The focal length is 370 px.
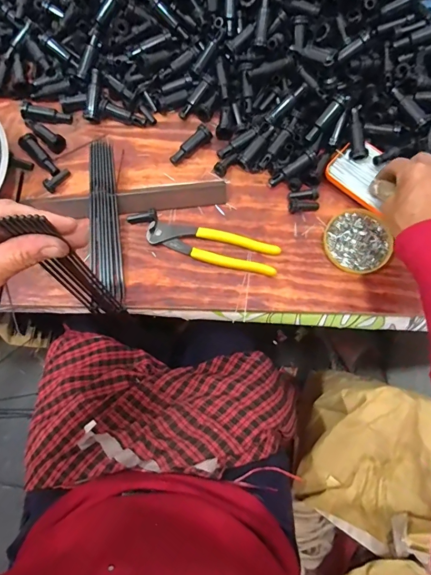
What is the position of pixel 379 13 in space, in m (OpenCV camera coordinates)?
(0.223, -0.372, 0.488)

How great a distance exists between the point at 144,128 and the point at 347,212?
30.6 centimetres

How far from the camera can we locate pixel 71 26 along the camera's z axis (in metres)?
0.51

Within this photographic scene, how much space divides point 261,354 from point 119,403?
9.64 inches

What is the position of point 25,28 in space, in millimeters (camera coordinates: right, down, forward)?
(-277, -378, 521)

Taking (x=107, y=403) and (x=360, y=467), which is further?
(x=360, y=467)

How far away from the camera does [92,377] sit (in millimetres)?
622

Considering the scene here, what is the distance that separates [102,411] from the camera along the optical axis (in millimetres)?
565

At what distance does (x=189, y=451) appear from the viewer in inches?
19.57

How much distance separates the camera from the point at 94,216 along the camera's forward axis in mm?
465

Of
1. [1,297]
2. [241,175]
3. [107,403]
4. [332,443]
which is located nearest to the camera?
[1,297]

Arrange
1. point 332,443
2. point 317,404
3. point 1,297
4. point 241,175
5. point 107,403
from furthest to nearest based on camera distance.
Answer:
1. point 317,404
2. point 332,443
3. point 107,403
4. point 241,175
5. point 1,297

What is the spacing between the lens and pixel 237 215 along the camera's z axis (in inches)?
19.10

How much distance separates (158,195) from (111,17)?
0.900ft

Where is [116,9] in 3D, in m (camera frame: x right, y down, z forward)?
(-0.140, -0.393, 0.505)

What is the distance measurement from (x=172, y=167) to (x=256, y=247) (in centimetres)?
16.2

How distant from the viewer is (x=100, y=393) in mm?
590

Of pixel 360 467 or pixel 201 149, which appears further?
pixel 360 467

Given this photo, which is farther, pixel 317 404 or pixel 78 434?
pixel 317 404

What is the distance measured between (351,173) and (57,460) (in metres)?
0.57

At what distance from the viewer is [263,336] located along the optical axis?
1.16 metres

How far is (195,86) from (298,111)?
0.15 m

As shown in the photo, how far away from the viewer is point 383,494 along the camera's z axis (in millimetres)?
655
